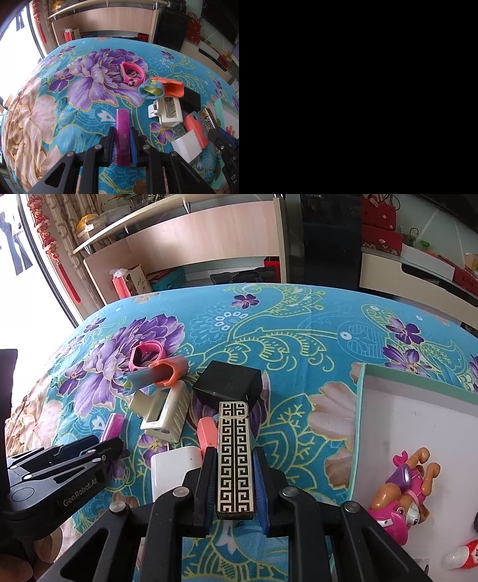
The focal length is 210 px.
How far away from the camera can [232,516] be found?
0.09m

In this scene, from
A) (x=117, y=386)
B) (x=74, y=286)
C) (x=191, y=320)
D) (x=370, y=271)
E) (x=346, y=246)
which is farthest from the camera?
(x=74, y=286)

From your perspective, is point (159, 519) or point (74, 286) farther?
point (74, 286)

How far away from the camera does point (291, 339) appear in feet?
0.76

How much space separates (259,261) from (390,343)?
1.40 m

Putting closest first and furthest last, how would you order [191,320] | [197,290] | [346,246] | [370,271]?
[191,320] < [197,290] < [346,246] < [370,271]

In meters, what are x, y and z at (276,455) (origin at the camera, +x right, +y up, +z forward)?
(0.029, -0.052, 0.153)

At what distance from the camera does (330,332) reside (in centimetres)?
23.1

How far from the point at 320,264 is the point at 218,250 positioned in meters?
0.67

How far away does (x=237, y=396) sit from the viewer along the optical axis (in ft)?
0.53

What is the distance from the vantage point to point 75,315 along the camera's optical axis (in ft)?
3.65

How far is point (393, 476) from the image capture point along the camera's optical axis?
4.18 inches

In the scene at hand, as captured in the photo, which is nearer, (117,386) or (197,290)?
(117,386)

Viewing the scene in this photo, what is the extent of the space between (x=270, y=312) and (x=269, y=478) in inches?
9.28

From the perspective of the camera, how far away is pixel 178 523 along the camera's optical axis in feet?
0.19

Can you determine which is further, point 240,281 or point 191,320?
point 240,281

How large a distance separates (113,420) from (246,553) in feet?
0.57

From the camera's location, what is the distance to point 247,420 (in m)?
0.13

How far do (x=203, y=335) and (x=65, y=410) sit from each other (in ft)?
0.77

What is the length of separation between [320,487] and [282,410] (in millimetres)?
74

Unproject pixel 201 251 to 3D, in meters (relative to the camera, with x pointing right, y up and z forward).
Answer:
(-0.256, 0.962, 1.199)

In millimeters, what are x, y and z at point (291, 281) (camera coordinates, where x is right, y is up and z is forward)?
(366, 746, 1267)

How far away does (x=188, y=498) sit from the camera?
0.232 feet
